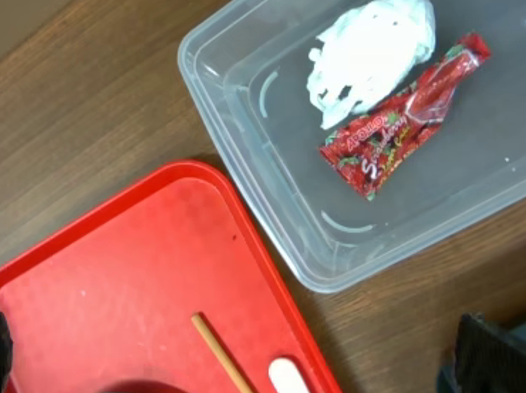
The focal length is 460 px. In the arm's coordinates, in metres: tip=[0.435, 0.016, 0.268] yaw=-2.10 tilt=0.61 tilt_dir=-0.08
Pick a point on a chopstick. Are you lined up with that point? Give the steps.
Chopstick: pixel (198, 321)
Going straight down, the gripper lands at: (333, 250)
Error right in the picture ~ -0.112 m
Error up in the picture ~ -0.062 m
Picture right, in the arm's axes = (cos(yaw), sin(yaw)) = (cos(-2.10), sin(-2.10)) = (-0.505, -0.863)
Picture up, in the arm's axes = (-sin(yaw), cos(yaw)) = (0.863, -0.505)
Move = error right * picture right + error up * picture up = -0.112 * (-0.505, -0.863) + (-0.062) * (0.863, -0.505) = (0.003, 0.128) m
Goal = tip + move = (0.435, 0.016) + (0.003, 0.128) = (0.438, 0.144) m
Length of the move = sqrt(0.003**2 + 0.128**2) = 0.128 m
Lined up (within 0.02 m)? 0.128 >= 0.02, so no
